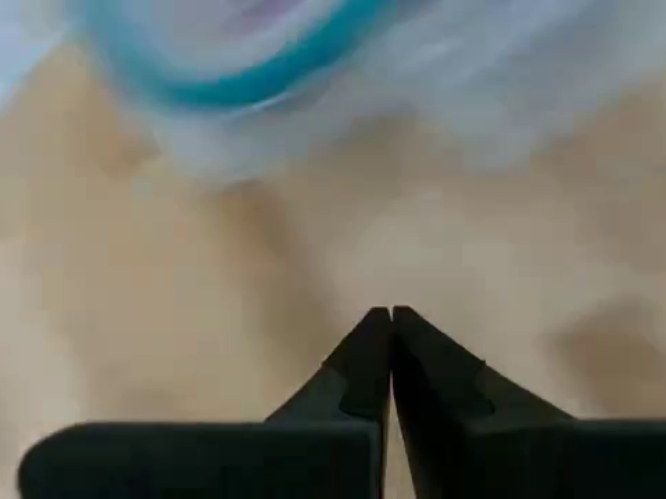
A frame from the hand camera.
Operator: Does point (397, 128) lie beyond 9 centimeters of the camera? True or false?
Robot: True
Operator: I want to know how far point (632, 345) is from the camera. I need it in cm.
Robot: 11.7 centimeters
Operator: From the camera, how far is point (210, 349) (cm)?
Robot: 13.5 centimeters
Operator: Less than 30 centimeters from the camera: is that where point (530, 239) is? True or false?
Robot: True
Operator: Depth to point (394, 45), please. I need it in cm.
Robot: 14.0 centimeters
Operator: Report the depth value at point (393, 243). I need it in cm.
Robot: 13.1 centimeters
